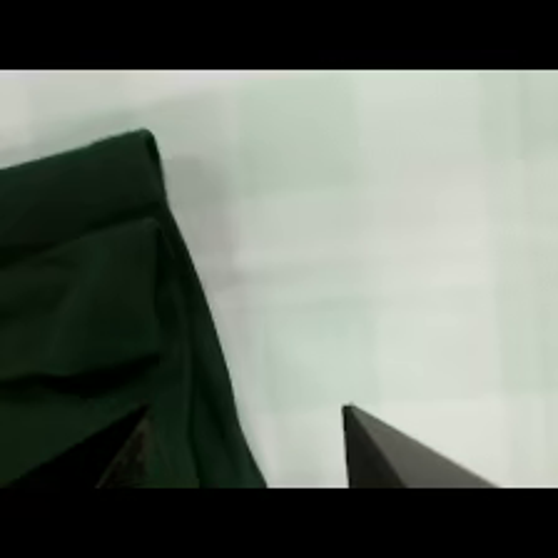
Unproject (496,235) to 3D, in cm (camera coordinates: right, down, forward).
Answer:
(8.9, -2.6, 19.9)

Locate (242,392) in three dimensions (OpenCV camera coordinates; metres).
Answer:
(0.000, 0.032, 0.218)

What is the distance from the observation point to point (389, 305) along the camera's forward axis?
0.207 m

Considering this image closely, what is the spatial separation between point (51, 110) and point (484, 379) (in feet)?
0.632

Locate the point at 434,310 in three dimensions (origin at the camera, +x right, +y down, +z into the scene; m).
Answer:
(0.069, 0.000, 0.204)

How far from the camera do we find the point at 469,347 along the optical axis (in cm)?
20.3

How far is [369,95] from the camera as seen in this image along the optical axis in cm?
20.3

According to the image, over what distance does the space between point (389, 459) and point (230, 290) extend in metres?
0.090

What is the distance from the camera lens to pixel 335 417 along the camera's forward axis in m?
0.212

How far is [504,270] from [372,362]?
0.183 ft

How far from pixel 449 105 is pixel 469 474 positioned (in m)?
0.127

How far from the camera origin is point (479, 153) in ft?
0.652

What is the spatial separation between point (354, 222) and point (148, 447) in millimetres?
108

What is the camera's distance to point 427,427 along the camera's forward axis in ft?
0.672

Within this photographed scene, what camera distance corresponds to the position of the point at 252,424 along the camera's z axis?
0.218m

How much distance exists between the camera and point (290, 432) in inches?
8.36

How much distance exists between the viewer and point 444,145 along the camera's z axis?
201 mm

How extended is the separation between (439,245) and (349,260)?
1.25 inches
